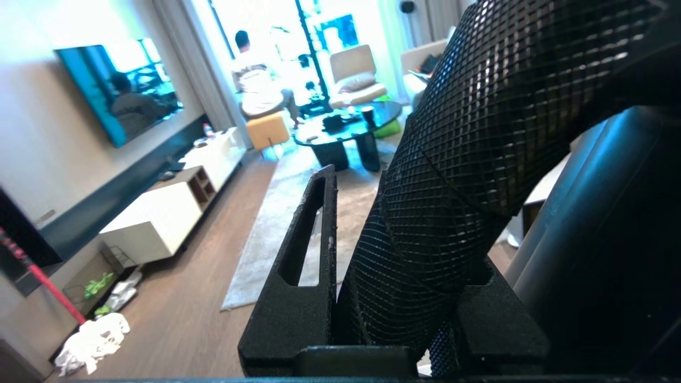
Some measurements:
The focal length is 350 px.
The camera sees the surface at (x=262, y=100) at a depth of 3.7 m.
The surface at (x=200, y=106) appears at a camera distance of 4.2 m.
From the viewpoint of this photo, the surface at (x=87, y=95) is 2.4 m away.
